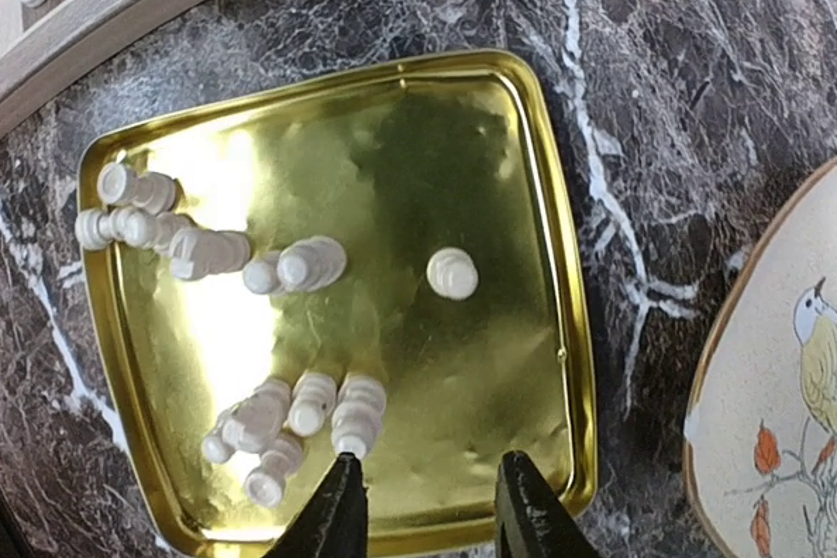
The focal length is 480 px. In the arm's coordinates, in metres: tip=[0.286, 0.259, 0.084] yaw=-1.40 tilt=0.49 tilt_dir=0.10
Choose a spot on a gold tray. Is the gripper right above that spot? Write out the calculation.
Gold tray: at (414, 158)
Going straight down, the gripper lands at: (425, 385)
Gap right in the picture ≈ -0.003 m
Gap up in the picture ≈ 0.079 m
Picture right, in the arm's axes = (cos(yaw), sin(yaw)) = (cos(-1.40), sin(-1.40)) = (0.170, -0.985)
Picture up, in the arm's axes = (-sin(yaw), cos(yaw)) = (0.985, 0.170)
Move = gap right · picture right + gap up · picture up = -0.003 · (0.170, -0.985) + 0.079 · (0.985, 0.170) = (0.077, 0.016) m
Target = tip + move = (0.286, 0.259) + (0.077, 0.016) = (0.363, 0.275) m
Distance to move = √(0.077² + 0.016²) = 0.079 m
Lined up (within 0.02 m)? 0.079 ≥ 0.02, so no
